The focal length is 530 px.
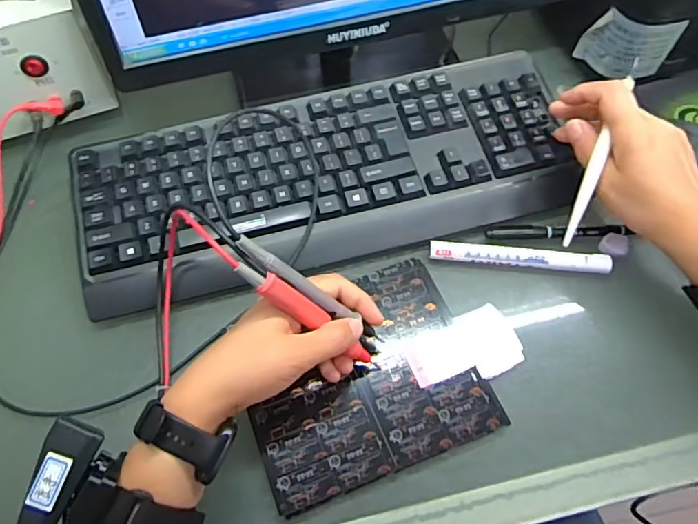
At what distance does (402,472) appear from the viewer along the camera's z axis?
0.376m

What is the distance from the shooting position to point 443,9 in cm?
50.0

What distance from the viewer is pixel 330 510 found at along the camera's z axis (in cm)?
36.2

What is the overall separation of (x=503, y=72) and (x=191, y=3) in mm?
384

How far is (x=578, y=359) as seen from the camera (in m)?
0.426

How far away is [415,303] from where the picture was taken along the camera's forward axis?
0.427m

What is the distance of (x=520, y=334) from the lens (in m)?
0.425

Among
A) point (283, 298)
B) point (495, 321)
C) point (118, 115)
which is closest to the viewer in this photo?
point (283, 298)

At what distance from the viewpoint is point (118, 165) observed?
452mm

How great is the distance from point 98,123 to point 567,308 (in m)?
0.472

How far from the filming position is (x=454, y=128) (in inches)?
19.10

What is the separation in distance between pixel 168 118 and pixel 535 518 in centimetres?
49.7

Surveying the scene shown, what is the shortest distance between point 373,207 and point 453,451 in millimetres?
200

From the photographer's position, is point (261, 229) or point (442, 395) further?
point (261, 229)

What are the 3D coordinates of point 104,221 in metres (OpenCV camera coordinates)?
(-0.203, -0.033, 0.430)

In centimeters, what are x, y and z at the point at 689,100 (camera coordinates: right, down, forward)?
(34.0, -16.2, 55.9)

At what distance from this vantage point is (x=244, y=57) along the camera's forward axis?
1.753 ft

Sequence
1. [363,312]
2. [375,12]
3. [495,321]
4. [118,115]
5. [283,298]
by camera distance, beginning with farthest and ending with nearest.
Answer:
[118,115] > [375,12] > [495,321] > [363,312] > [283,298]

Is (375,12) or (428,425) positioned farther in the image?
(375,12)

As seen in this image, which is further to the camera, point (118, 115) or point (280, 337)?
point (118, 115)

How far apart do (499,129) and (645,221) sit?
0.146 metres

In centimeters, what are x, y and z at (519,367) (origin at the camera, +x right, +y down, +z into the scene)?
(12.9, 8.0, 41.5)

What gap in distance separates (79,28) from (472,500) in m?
0.486
